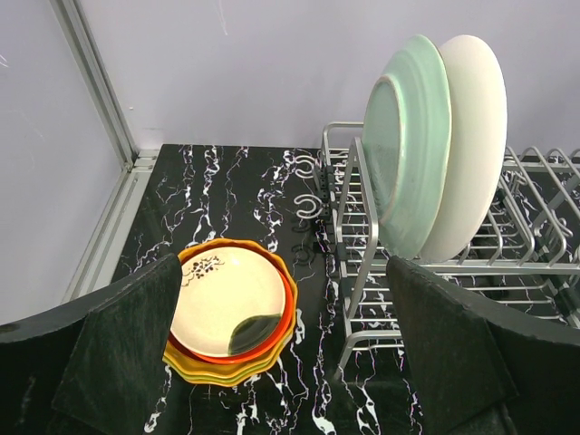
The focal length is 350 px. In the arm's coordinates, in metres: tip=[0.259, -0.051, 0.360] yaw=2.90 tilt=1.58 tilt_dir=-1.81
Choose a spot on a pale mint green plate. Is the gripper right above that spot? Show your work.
Pale mint green plate: at (408, 118)
Where the gripper would land: (280, 432)
Error right in the image ≈ 0.086 m
Error up in the image ≈ 0.143 m
Image right, in the arm's axes = (cos(yaw), sin(yaw)) = (cos(2.90), sin(2.90)) = (-0.971, 0.239)
Image up, in the arm's axes = (-sin(yaw), cos(yaw)) = (-0.239, -0.971)
Move = error right * image right + error up * image up = 0.086 * (-0.971, 0.239) + 0.143 * (-0.239, -0.971) = (-0.118, -0.118) m
Goal = tip + move = (0.259, -0.051) + (-0.118, -0.118) = (0.141, -0.169) m
Length of the move = sqrt((-0.118)^2 + (-0.118)^2) = 0.167 m
Lined up (within 0.02 m)? 0.167 >= 0.02, so no
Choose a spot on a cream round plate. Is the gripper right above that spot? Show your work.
Cream round plate: at (232, 294)
Where the gripper would land: (280, 432)
Error right in the image ≈ -0.067 m
Error up in the image ≈ 0.148 m
Image right, in the arm's axes = (cos(yaw), sin(yaw)) = (cos(2.90), sin(2.90)) = (-0.971, 0.239)
Image up, in the arm's axes = (-sin(yaw), cos(yaw)) = (-0.239, -0.971)
Move = error right * image right + error up * image up = -0.067 * (-0.971, 0.239) + 0.148 * (-0.239, -0.971) = (0.030, -0.160) m
Goal = tip + move = (0.259, -0.051) + (0.030, -0.160) = (0.289, -0.211) m
Length of the move = sqrt(0.030^2 + (-0.160)^2) = 0.163 m
Lined up (within 0.02 m)? 0.163 >= 0.02, so no
